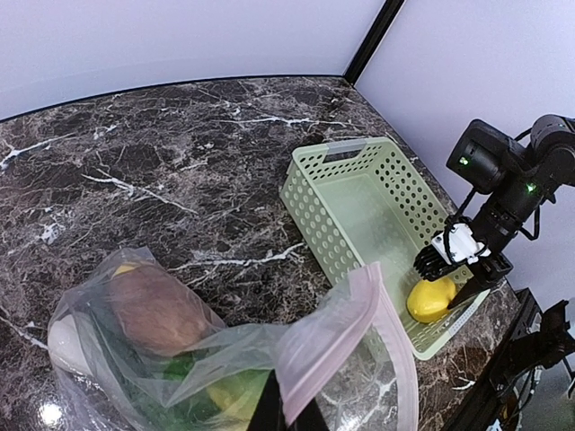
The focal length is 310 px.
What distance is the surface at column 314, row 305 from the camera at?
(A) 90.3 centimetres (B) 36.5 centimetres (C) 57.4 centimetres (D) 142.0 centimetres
(B)
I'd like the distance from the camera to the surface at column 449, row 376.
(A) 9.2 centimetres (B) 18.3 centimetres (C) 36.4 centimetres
(C)
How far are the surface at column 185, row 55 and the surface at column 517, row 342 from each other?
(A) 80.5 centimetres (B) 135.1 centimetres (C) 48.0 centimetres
(A)
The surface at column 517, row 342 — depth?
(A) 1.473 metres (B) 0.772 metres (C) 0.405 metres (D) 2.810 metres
(C)
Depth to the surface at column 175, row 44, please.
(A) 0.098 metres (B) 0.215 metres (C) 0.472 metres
(C)
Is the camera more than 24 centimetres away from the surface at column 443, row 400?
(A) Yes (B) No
(A)
